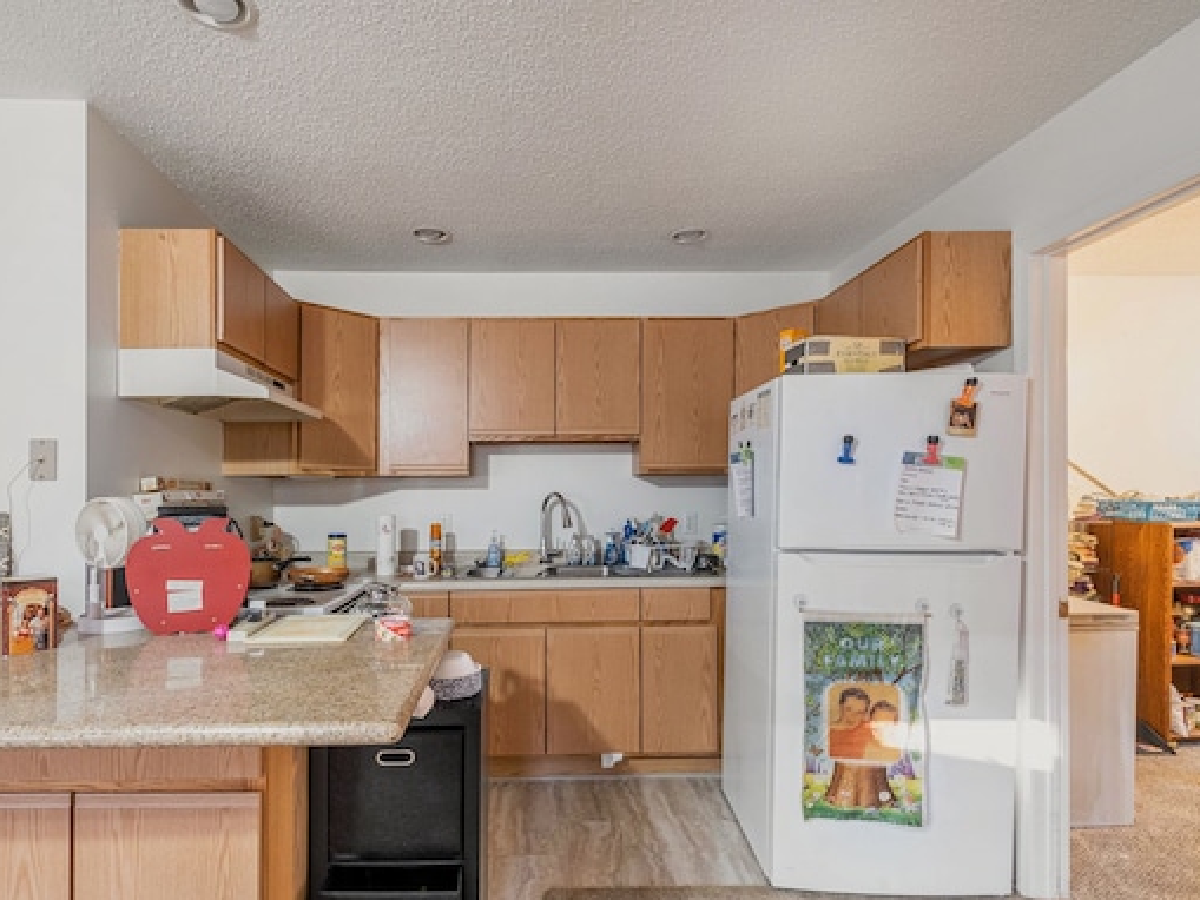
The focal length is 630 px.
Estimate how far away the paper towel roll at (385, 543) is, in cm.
293.9
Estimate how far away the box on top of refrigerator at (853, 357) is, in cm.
200.0
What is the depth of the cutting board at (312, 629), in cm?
147.6
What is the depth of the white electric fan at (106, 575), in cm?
158.0
